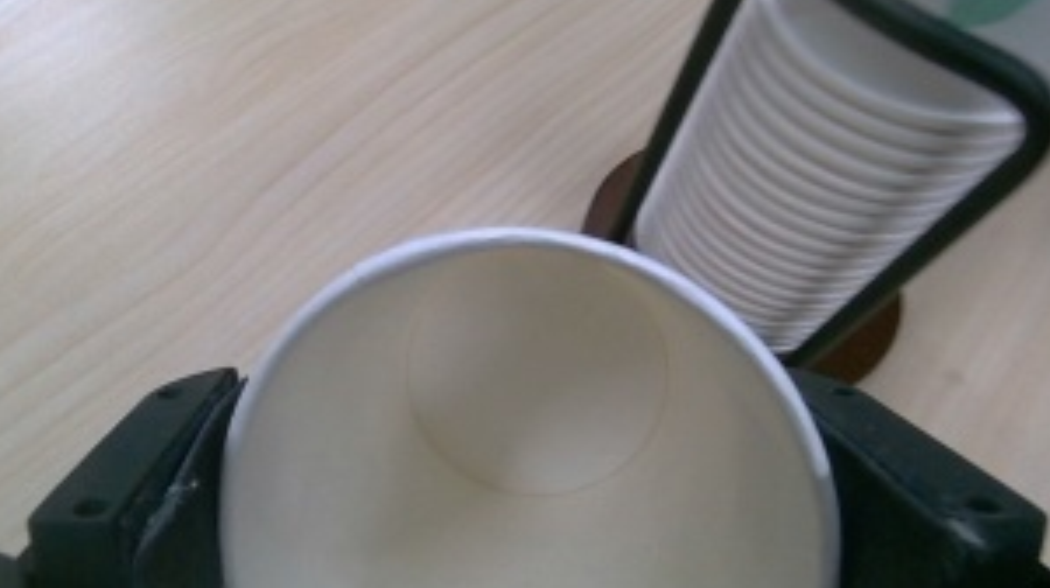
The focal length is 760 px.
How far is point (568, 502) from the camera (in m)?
0.133
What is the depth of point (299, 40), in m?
0.296
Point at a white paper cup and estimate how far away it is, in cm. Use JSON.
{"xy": [530, 505], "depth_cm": 13.3}
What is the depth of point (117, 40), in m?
0.288
